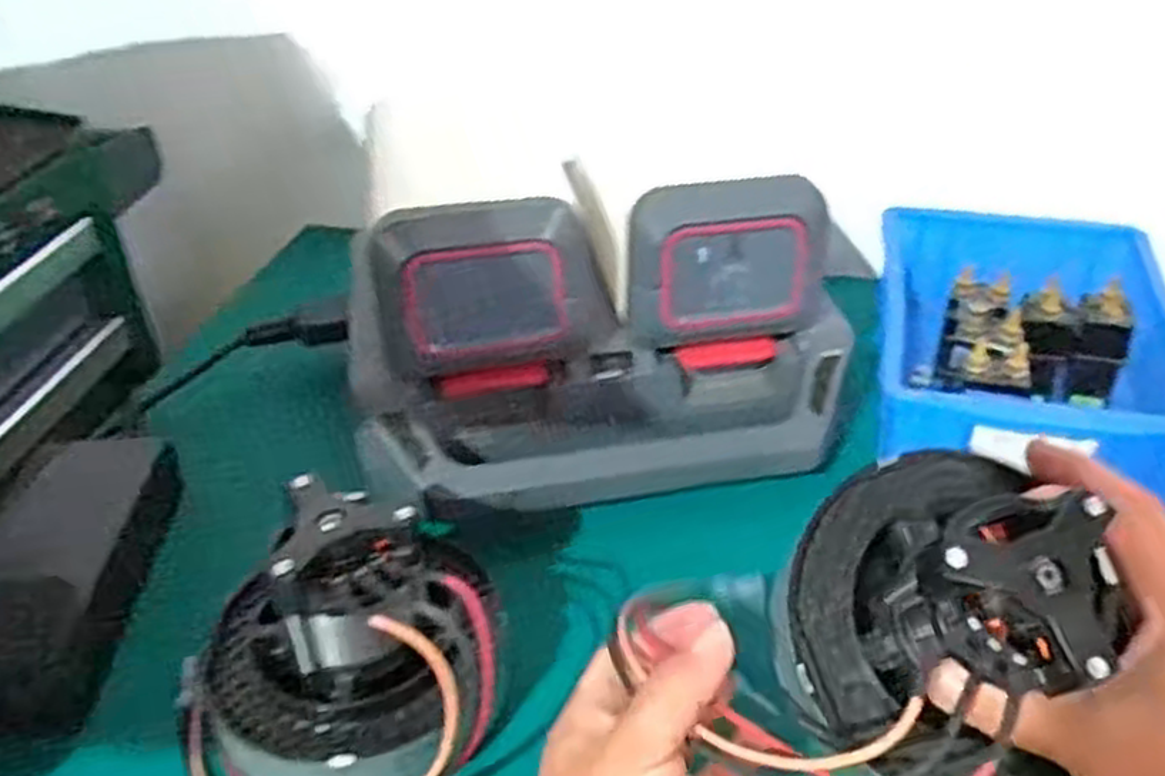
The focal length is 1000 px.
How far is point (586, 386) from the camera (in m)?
0.491
